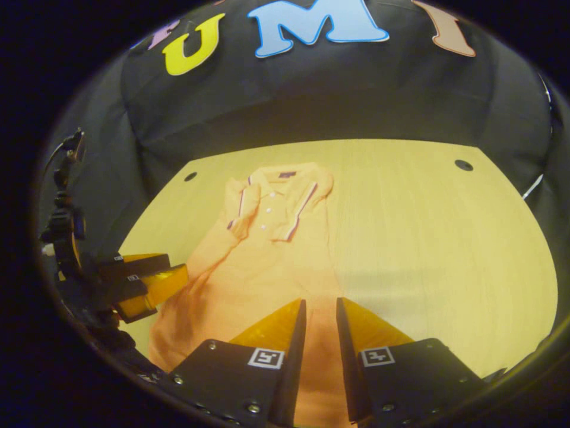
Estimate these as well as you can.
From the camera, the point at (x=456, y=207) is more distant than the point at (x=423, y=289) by 6.6 centimetres.
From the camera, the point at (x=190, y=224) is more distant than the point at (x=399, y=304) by 23.1 centimetres.
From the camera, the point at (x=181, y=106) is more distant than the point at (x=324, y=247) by 27.1 centimetres.
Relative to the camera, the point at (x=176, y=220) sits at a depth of 43.5 centimetres.
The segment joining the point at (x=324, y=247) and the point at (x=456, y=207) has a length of 25.7 centimetres.
